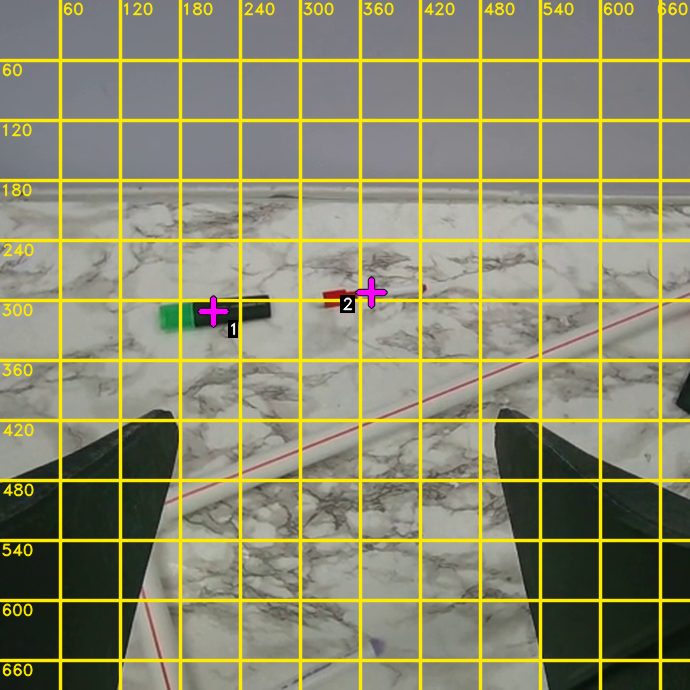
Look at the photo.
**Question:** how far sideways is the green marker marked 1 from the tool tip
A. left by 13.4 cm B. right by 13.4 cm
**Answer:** A.

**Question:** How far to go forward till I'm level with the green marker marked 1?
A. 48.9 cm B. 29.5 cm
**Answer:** B.

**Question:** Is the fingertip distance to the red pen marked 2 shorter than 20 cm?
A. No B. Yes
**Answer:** A.

